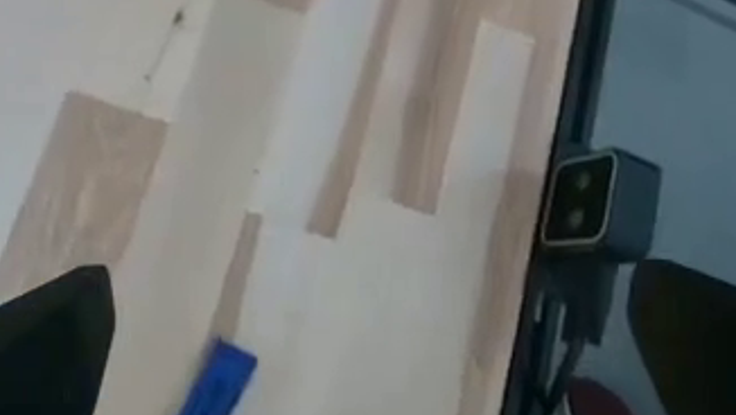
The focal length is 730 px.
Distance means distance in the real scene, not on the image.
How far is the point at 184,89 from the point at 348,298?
0.120 meters

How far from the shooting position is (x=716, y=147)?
1546mm

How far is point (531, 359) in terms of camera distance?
0.360 metres

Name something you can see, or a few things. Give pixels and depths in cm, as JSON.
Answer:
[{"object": "eraser", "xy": [211, 400], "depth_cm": 29.9}]

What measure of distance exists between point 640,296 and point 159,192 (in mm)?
240

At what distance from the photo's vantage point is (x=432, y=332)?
34.5 centimetres

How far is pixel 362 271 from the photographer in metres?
0.338

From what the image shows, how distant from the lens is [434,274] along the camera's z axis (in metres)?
0.350

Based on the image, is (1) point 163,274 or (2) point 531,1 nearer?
(1) point 163,274

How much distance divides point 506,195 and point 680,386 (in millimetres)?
274

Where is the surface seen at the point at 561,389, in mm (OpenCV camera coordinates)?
(90, 85, 359)

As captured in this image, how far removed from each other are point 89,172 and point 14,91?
47 millimetres

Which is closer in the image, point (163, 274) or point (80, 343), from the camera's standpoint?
point (80, 343)

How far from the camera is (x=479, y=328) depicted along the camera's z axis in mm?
354

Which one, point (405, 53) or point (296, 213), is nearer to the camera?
point (296, 213)

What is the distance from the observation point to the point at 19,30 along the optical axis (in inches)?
11.81

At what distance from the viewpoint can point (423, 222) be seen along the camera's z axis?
13.88 inches

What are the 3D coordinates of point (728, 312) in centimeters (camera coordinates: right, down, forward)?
(4.2, 1.2, 9.1)
